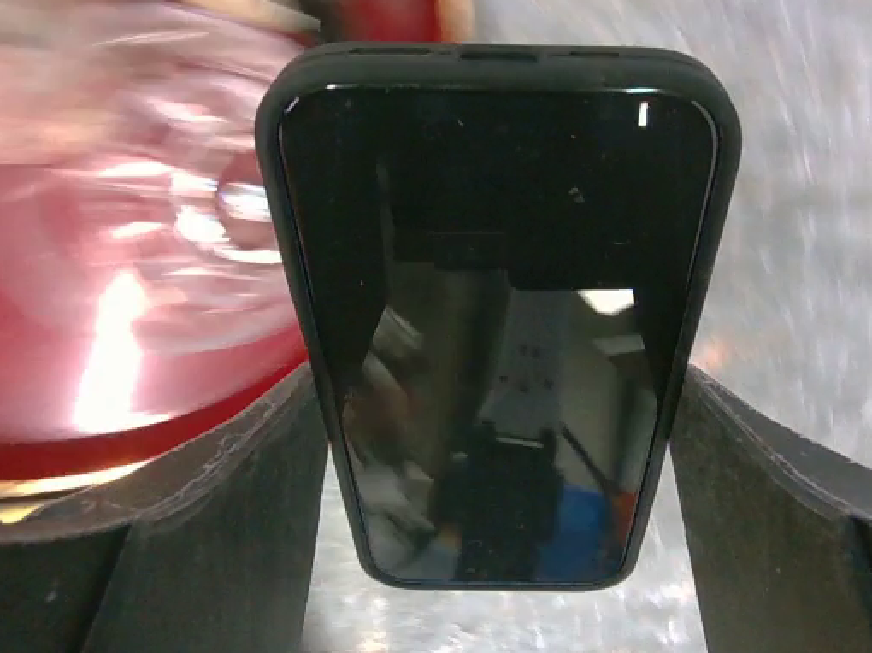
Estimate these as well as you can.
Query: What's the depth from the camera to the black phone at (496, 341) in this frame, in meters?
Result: Somewhere near 0.128m.
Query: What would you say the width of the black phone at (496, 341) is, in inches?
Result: About 2.9in across.
